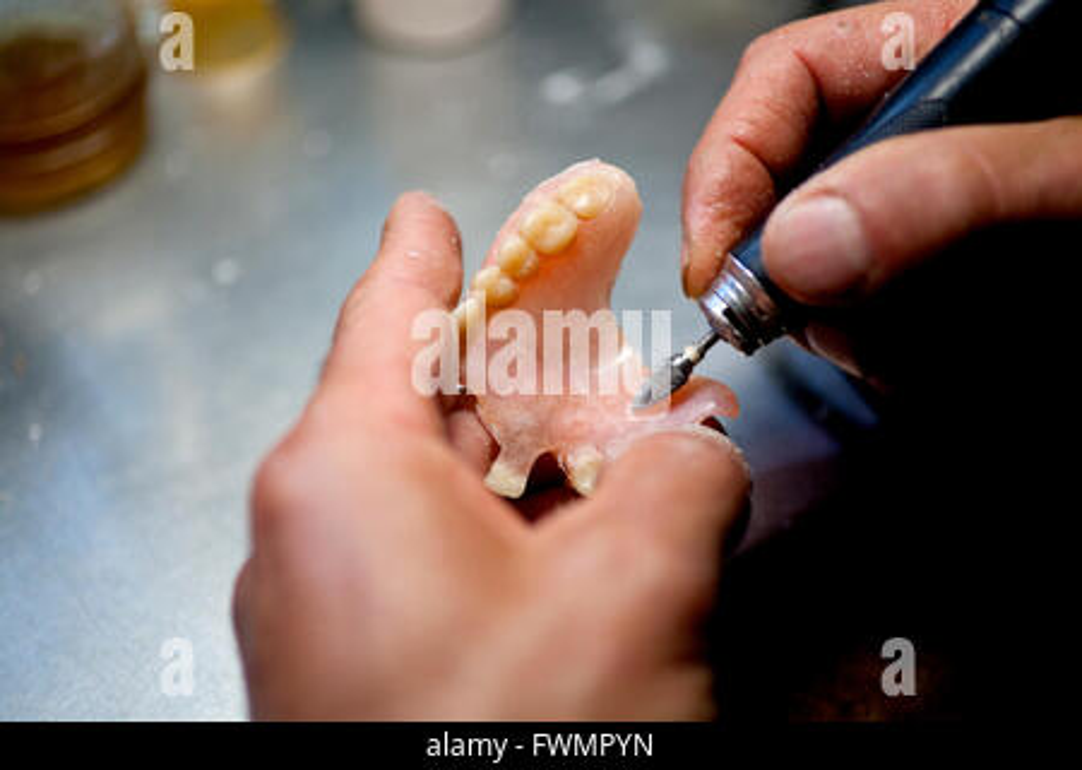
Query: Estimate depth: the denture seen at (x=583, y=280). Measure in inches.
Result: 11.3
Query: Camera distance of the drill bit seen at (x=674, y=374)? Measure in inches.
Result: 10.8
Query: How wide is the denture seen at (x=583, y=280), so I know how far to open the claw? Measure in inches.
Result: 2.3
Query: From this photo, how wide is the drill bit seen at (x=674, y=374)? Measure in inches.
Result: 0.2
